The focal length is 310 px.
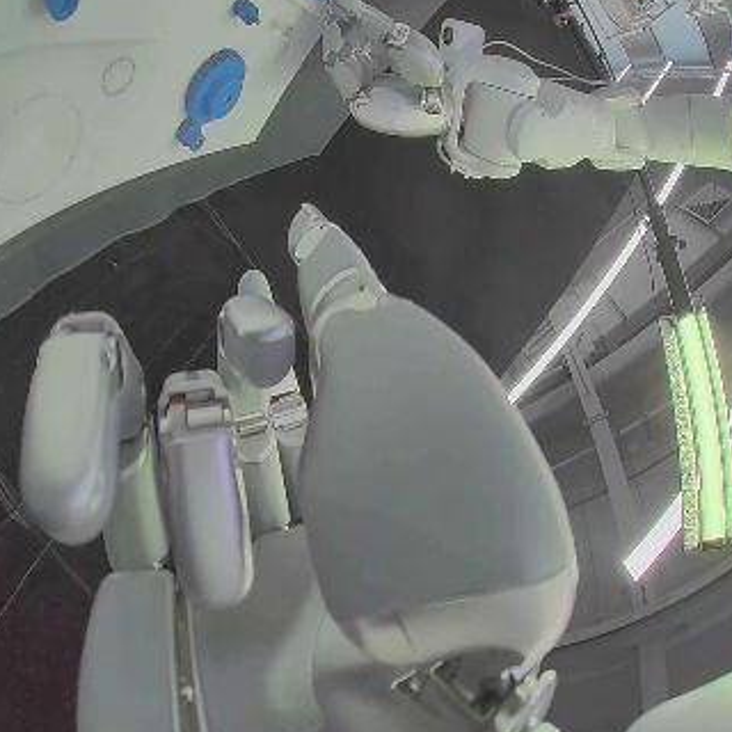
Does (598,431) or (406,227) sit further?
(598,431)

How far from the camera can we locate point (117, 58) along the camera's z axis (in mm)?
104

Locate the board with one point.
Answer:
[12, 44]

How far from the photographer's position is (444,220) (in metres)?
1.11

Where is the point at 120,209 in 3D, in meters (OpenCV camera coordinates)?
(-0.231, -0.115, 0.216)

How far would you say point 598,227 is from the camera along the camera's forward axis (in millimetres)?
1191

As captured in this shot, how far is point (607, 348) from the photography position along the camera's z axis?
2668 mm

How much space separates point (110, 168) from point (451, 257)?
45.32 inches

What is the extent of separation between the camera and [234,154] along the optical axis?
0.35 m

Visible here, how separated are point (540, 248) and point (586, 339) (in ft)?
6.78

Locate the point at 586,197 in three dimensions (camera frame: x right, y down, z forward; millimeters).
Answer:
(1042, -601, 1146)

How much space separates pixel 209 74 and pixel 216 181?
0.21 meters

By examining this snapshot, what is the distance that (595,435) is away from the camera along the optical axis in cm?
211.7

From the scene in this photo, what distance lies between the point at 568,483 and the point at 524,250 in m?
2.21

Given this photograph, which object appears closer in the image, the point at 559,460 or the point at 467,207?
the point at 467,207

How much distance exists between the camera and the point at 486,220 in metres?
1.13

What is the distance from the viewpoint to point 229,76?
193 mm

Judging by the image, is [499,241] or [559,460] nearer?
[499,241]
